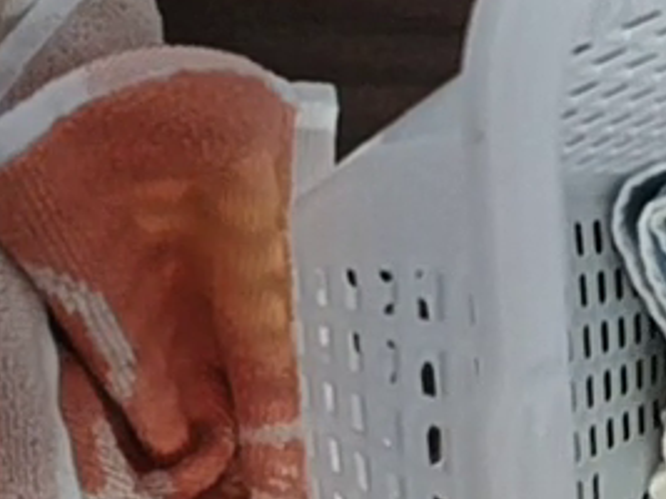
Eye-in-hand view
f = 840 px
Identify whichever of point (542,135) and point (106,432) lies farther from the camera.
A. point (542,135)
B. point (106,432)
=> B.
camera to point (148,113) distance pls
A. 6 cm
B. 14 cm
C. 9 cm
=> B.
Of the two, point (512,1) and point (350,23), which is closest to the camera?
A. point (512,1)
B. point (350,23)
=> A.
